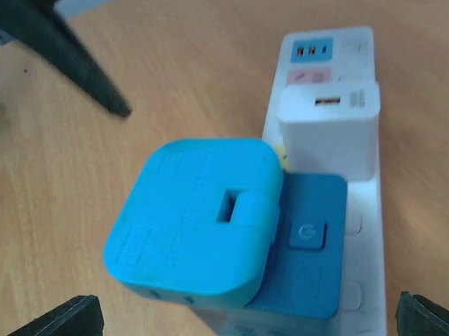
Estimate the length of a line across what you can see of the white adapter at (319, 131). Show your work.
True span ≈ 4.8 cm
Opposite edges: (281, 131), (377, 131)
Span in pixels = 377 - 281 = 96 px
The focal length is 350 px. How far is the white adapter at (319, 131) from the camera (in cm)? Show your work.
Depth = focal length · true span / span in pixels = 350 · 4.8 / 96 = 17.5 cm
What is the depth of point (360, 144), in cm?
17.8
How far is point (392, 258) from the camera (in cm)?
20.4
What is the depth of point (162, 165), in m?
0.140
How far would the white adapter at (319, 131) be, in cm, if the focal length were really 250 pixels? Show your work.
Depth = focal length · true span / span in pixels = 250 · 4.8 / 96 = 12.5 cm
